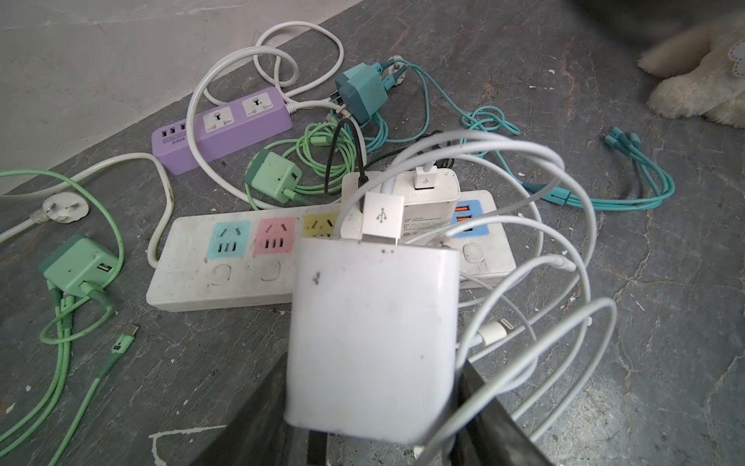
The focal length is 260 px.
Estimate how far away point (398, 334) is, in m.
0.072
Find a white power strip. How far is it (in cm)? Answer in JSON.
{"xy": [225, 266], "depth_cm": 21.9}
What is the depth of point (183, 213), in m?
0.290
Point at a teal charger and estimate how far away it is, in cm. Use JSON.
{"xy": [362, 94], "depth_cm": 29.4}
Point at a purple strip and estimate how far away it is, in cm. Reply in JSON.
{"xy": [225, 120], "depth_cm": 31.6}
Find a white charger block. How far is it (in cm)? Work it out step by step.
Location: (372, 334)
Edge pixels: (289, 335), (455, 348)
Apparent size = sqrt((455 - 289)^2 + (348 - 335)^2) = 167 px
Real size ≈ 4.7 cm
Distance = focal length * real size / apparent size = 260 * 4.7 / 167 = 7.3 cm
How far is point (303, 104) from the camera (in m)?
0.349
